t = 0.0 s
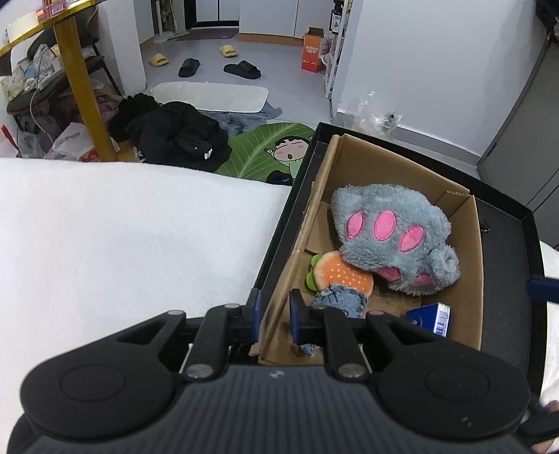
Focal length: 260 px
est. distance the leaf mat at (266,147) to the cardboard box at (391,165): 85 centimeters
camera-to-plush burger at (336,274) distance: 21 centimeters
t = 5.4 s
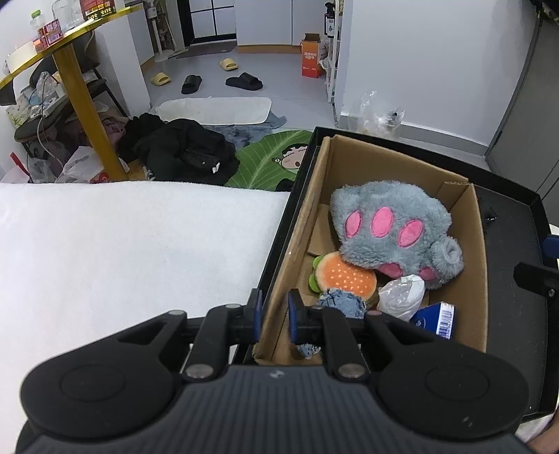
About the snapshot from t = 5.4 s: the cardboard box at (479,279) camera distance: 15 centimeters
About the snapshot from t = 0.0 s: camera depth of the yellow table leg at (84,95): 58 centimeters
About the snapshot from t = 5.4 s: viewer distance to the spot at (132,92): 111 centimeters
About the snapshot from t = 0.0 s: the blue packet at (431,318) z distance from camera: 17 centimeters
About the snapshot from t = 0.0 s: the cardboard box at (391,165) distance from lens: 22 centimeters
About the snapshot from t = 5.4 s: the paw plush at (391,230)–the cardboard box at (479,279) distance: 9 centimeters
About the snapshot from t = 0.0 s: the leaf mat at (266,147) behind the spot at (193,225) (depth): 74 centimeters
